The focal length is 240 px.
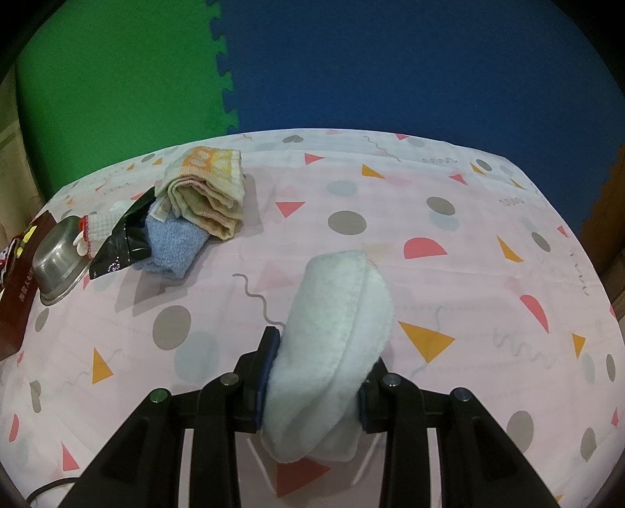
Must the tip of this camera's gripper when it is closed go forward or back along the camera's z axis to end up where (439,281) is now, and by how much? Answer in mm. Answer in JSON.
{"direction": "forward", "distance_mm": 20}

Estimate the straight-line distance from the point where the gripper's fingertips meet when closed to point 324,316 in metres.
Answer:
0.051

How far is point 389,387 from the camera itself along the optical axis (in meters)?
0.073

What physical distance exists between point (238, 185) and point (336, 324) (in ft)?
0.471

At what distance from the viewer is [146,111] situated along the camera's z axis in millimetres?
319

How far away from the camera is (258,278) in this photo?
158 millimetres

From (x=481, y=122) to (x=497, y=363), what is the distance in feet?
1.381

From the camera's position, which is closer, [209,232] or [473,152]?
[209,232]

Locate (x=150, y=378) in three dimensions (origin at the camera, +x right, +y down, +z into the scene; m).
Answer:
(-0.095, 0.066, 0.111)

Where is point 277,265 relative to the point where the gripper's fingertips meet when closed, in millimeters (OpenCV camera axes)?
(-22, -39, 36)

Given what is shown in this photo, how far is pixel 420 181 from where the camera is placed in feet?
0.780

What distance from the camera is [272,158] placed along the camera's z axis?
0.278m

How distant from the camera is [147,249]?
0.125m

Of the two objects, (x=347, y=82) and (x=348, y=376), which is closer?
(x=348, y=376)

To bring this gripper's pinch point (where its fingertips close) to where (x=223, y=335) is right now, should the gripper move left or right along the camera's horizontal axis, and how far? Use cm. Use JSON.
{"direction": "left", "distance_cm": 5.1}

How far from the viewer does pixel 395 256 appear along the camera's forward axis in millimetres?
165

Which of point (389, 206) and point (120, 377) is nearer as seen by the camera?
point (120, 377)

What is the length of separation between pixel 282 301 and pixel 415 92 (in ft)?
1.268

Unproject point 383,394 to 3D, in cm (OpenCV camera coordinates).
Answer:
(2.6, 4.3, 7.3)

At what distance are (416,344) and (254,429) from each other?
0.099 meters

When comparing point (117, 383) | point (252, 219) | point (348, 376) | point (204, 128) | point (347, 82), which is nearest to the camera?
point (348, 376)

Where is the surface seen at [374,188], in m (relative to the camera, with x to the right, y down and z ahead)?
(0.067, -0.082, 0.227)

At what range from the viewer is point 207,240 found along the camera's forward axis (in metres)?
0.186

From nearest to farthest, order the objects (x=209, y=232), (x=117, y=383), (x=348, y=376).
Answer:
(x=348, y=376), (x=117, y=383), (x=209, y=232)

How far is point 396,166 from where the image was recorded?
10.22 inches

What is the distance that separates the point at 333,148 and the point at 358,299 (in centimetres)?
27.1

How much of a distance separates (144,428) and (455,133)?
1.662ft
